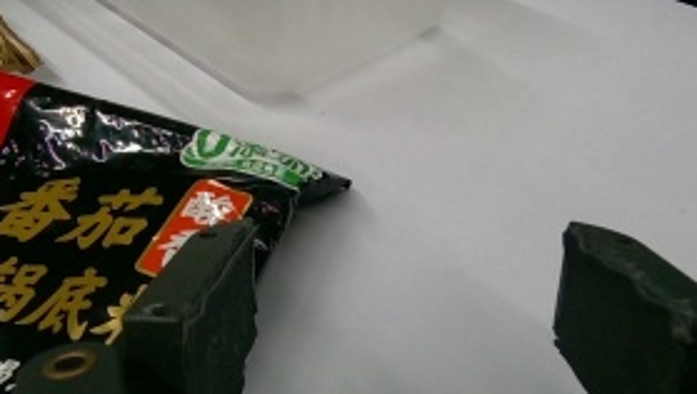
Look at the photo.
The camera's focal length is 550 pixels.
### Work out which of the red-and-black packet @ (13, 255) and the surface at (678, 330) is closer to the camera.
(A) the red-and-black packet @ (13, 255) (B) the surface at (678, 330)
B

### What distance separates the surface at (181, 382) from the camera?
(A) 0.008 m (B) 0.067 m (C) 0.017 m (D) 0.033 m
B

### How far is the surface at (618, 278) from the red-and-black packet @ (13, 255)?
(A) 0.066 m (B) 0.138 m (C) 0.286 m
B

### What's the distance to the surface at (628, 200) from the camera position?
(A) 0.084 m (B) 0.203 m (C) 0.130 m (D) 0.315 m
B

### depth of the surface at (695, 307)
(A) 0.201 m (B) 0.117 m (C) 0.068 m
C

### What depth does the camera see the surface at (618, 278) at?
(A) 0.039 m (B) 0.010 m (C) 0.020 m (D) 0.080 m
D

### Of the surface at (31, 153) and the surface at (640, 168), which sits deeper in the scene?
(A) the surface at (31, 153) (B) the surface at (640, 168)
B

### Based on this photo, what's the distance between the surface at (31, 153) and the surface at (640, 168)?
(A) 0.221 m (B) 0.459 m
A

